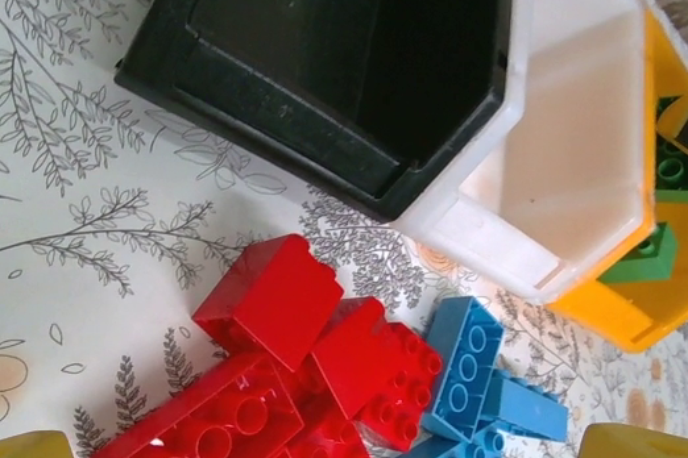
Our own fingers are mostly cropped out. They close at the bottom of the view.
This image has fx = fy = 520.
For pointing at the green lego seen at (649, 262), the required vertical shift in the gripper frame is down.
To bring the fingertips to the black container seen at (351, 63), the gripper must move 0.6 inches to the right, 2.0 inches up and 7.9 inches forward.
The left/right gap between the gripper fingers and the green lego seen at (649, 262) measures 7.6 inches to the right.
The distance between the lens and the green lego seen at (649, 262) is 11.7 inches.
